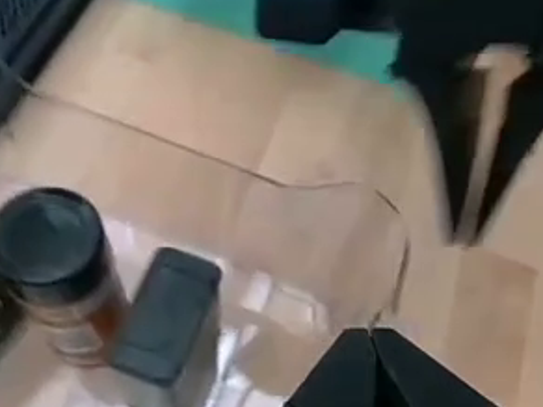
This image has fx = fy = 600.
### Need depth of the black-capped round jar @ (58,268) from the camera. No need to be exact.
Approximately 23 centimeters.

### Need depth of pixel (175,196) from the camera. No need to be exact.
Approximately 38 centimeters.

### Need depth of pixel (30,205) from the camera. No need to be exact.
Approximately 24 centimeters.

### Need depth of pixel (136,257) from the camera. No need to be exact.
Approximately 36 centimeters.

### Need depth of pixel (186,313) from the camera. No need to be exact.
Approximately 25 centimeters.

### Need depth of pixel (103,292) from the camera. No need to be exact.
Approximately 25 centimeters.

